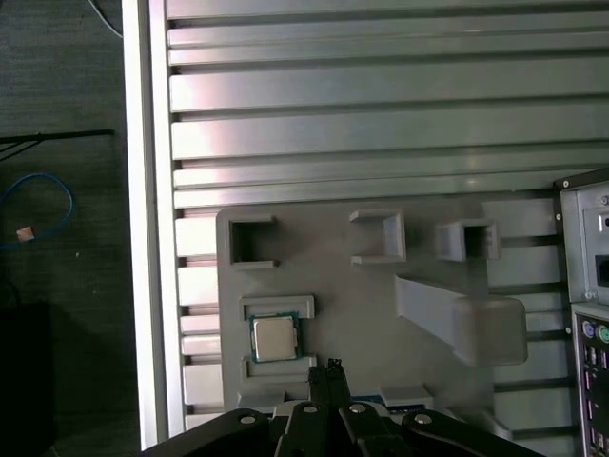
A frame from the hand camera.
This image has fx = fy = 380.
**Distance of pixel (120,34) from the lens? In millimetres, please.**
Roughly 1172 millimetres.

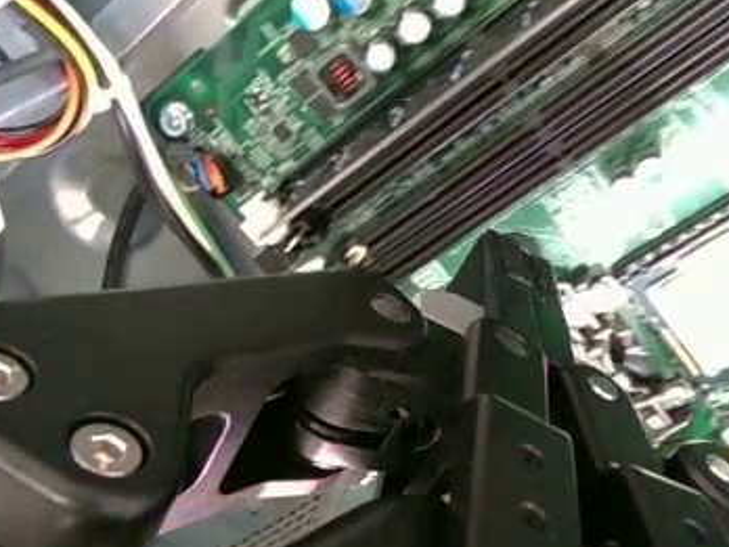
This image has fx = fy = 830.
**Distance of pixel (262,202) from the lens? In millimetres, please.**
Roughly 205 millimetres.

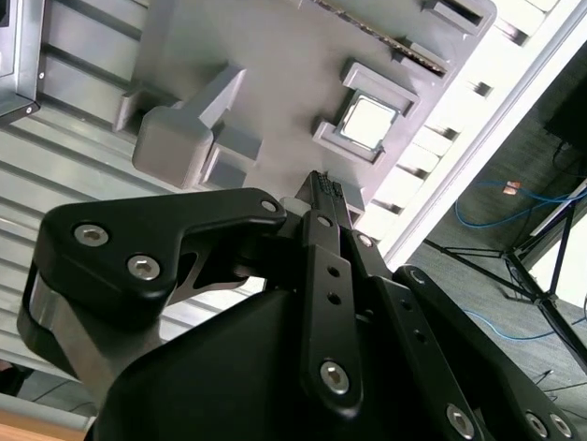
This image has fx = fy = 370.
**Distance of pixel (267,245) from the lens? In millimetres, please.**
Roughly 111 millimetres.

